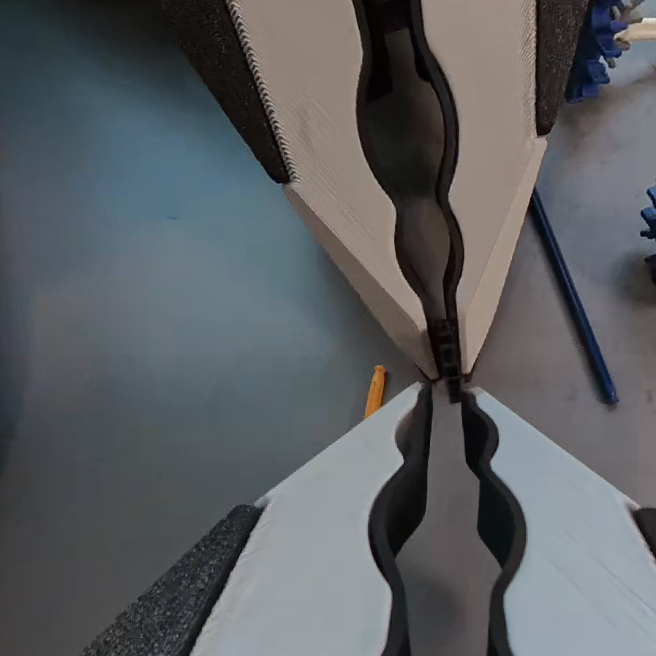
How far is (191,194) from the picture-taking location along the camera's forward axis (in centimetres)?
22.2

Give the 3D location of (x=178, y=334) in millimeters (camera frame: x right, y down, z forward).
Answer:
(-43, 6, 202)

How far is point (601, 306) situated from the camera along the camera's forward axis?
17.3 cm

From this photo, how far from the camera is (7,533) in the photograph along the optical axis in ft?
0.612

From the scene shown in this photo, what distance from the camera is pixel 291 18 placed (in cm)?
14.1

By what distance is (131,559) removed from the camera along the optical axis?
6.87 inches

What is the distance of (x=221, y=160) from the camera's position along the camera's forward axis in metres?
0.225

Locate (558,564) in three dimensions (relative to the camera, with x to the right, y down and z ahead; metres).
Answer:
(0.033, 0.034, 0.074)

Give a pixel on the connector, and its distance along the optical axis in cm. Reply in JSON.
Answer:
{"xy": [447, 347], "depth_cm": 15.6}

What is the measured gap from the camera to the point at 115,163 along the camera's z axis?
23.3cm

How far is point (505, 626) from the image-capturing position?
0.066 meters
